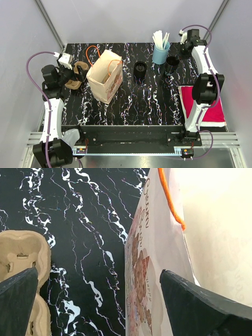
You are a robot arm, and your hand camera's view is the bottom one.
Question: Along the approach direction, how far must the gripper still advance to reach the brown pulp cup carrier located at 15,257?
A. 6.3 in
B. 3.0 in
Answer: A

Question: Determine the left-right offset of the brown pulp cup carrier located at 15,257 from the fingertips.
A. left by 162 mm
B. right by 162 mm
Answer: A

